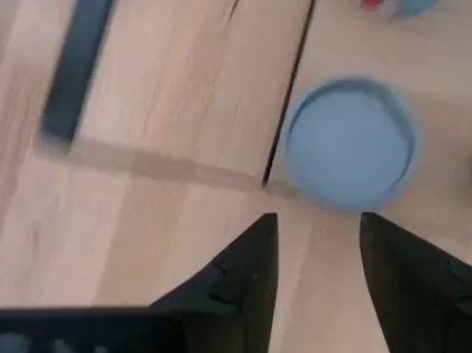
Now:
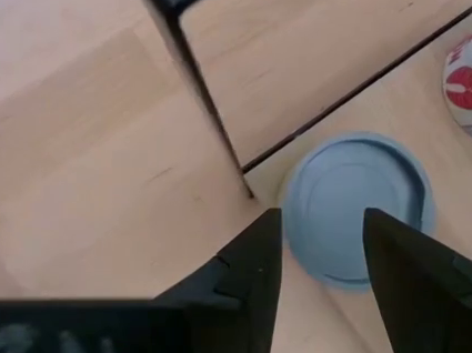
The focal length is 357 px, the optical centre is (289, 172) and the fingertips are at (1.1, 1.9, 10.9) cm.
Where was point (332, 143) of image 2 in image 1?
[299, 108]
